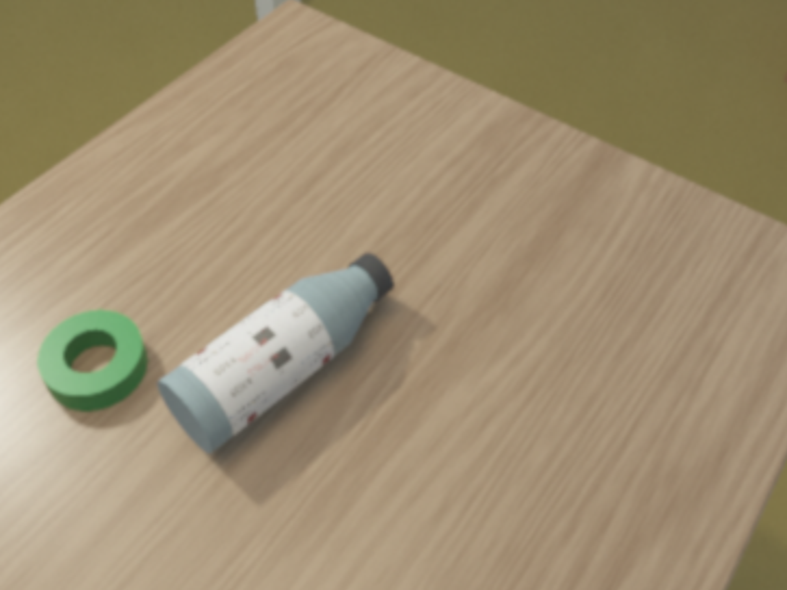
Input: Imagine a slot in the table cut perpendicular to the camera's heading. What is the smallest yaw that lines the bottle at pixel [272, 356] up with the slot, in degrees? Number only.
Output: 44
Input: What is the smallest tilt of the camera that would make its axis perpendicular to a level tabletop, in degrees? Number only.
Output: 37
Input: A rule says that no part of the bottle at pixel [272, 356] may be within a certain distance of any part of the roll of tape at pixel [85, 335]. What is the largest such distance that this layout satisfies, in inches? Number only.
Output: 1.0
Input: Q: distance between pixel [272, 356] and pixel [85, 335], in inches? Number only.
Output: 5.1
